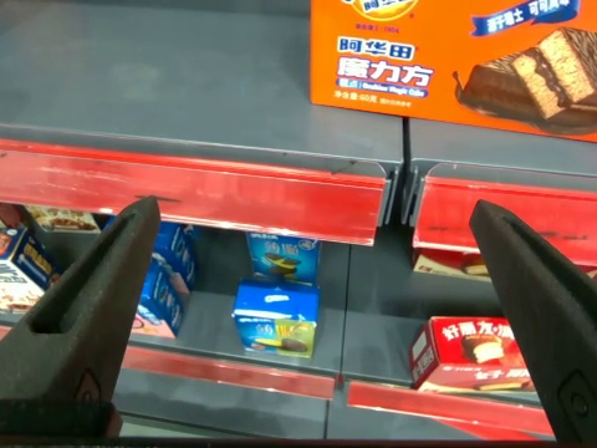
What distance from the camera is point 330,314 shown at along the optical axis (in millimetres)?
595

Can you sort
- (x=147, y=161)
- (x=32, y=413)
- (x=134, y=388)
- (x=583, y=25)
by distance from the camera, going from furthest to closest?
(x=134, y=388), (x=147, y=161), (x=583, y=25), (x=32, y=413)

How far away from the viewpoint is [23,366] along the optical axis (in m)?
0.07

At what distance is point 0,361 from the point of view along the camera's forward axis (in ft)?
0.23

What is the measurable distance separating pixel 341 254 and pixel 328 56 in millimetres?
453

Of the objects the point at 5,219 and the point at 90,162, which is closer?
the point at 90,162

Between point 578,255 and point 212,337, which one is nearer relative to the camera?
point 578,255

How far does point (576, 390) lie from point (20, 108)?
0.30 metres

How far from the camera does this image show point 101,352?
0.274 feet

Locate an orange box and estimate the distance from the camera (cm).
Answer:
(491,56), 19.9 cm

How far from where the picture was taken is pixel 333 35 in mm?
207

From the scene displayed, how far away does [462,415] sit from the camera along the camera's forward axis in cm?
54.9

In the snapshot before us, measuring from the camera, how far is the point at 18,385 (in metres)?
0.07

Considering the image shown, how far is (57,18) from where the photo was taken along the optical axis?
310 millimetres

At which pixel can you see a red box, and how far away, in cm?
(473, 355), 45.9 cm

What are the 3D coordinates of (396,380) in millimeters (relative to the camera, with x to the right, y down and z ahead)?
(130, 209, 545)

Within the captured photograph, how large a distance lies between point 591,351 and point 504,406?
53.8 cm

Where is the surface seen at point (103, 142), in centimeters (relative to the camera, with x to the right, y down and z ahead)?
(-11.5, -4.8, 23.5)

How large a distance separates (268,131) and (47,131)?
13.1 centimetres
